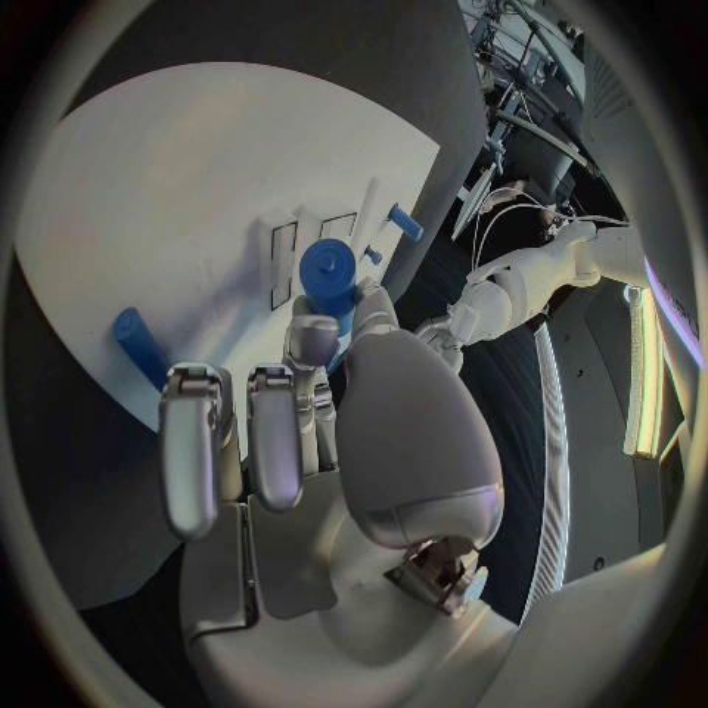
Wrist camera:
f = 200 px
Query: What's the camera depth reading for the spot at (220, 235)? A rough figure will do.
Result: 8 cm
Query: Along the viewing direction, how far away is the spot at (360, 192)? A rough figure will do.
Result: 15 cm
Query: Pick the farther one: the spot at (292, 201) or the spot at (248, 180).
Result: the spot at (292, 201)
